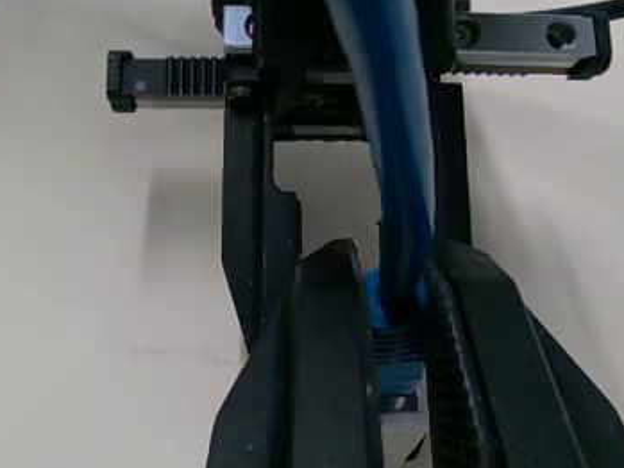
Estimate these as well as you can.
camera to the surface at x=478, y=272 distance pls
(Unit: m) About 0.079 metres.
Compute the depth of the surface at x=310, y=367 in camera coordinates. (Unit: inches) I'd estimate 2.7 inches.
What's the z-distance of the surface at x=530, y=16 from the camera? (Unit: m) The camera is 0.139 metres from the surface at x=530, y=16.
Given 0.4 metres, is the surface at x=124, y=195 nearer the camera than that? Yep.
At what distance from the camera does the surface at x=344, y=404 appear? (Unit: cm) Looks like 6.4 centimetres.
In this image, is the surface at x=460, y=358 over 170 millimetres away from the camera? Nope.
